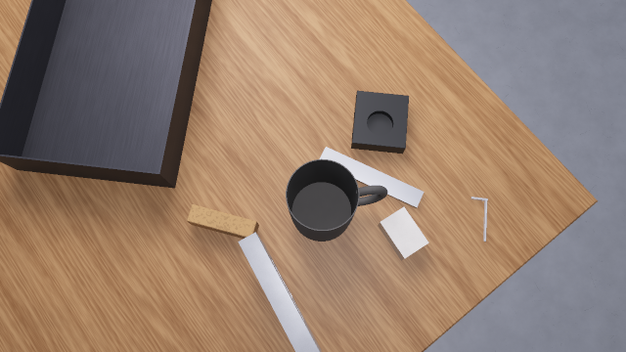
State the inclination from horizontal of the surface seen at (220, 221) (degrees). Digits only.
0

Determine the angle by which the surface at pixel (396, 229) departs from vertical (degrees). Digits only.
90

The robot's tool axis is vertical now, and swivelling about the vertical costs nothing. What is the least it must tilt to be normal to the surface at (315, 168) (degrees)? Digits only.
89

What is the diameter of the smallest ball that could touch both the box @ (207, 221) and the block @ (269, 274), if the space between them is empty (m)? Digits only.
0.008

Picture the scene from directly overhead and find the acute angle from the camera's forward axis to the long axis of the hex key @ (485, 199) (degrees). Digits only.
8

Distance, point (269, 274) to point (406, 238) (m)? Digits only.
0.172

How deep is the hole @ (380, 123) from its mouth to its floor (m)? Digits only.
0.010

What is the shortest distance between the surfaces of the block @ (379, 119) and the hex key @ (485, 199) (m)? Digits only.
0.099

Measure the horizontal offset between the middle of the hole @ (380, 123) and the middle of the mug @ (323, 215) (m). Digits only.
0.130

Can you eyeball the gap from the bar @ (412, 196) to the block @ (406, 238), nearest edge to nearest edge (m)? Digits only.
0.011

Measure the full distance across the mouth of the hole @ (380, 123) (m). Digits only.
0.033

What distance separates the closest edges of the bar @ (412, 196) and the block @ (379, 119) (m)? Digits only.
0.013

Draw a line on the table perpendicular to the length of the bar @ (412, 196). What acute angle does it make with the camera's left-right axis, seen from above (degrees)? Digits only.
63

